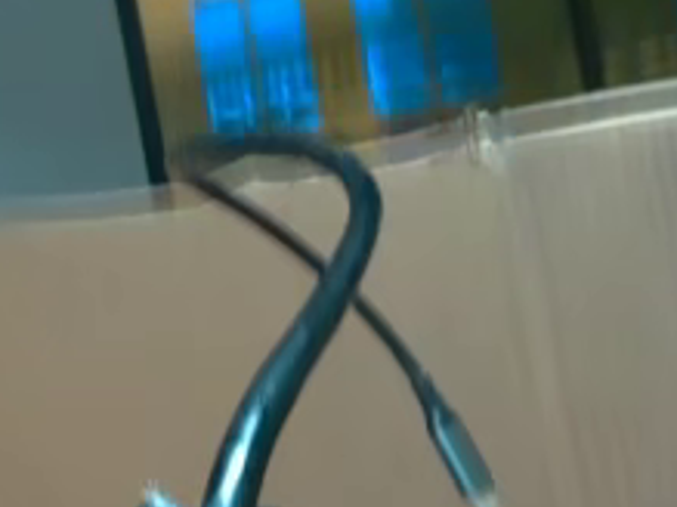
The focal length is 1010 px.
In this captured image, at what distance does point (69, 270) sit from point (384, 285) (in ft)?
0.851

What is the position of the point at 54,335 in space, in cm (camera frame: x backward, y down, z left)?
(-74.7, 6.2, 21.6)

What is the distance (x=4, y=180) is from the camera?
10.335 feet

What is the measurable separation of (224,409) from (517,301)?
22.5 cm

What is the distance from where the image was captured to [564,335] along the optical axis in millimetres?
561

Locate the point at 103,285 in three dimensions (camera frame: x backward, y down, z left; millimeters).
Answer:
(-717, 23, 171)

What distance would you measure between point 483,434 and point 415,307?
8.1cm

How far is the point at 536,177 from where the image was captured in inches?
21.79

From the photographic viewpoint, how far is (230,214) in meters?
0.659

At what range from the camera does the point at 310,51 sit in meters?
2.805

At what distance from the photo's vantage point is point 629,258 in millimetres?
540

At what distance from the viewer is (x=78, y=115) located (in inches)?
118.10

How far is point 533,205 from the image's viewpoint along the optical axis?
21.92 inches

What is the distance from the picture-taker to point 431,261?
1.928 ft

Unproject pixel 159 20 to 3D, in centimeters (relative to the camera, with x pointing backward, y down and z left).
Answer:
(-296.4, -70.7, 54.6)

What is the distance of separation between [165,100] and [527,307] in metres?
2.572
